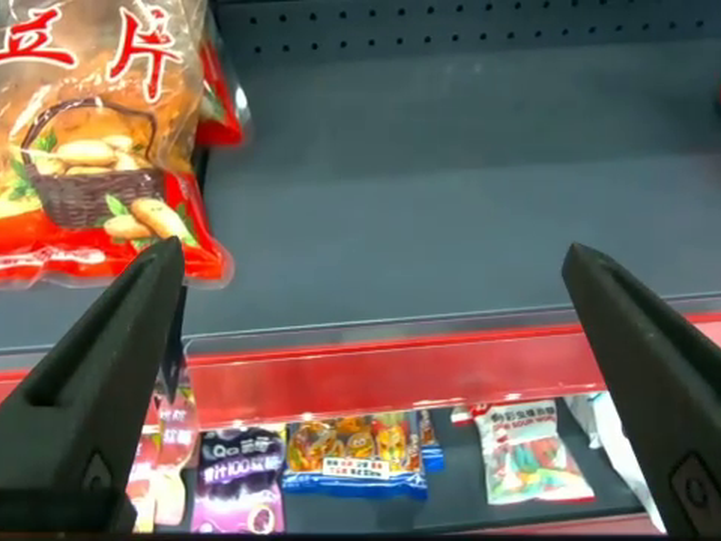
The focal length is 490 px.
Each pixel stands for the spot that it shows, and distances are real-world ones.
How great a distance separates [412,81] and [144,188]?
0.809 ft

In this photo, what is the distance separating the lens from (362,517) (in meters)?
0.512

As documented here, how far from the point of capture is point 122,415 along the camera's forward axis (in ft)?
0.276

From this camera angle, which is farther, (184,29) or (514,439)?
(514,439)

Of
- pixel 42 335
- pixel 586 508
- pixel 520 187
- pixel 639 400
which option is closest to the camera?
pixel 639 400

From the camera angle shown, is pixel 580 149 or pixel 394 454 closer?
pixel 580 149

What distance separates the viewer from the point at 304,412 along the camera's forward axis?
238 mm

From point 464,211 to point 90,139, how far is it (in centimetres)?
20.4

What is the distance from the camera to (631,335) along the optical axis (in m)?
0.100

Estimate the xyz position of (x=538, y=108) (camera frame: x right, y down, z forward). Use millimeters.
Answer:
(133, -121, 372)

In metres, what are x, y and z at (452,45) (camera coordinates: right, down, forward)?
(0.080, -0.195, 0.429)

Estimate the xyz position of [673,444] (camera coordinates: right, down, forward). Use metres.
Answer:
(0.055, 0.030, 0.086)

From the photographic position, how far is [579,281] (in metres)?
0.122

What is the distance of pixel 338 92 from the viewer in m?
0.385

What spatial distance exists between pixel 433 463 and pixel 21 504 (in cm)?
53.7

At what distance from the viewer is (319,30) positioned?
0.408 m

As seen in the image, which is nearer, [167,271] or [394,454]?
[167,271]

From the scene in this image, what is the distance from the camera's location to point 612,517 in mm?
520

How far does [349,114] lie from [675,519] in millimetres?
325

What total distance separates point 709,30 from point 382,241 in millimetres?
415

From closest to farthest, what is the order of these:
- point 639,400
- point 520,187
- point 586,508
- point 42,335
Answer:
point 639,400 → point 42,335 → point 520,187 → point 586,508

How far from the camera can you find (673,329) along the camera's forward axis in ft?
0.317

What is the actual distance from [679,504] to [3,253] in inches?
11.24
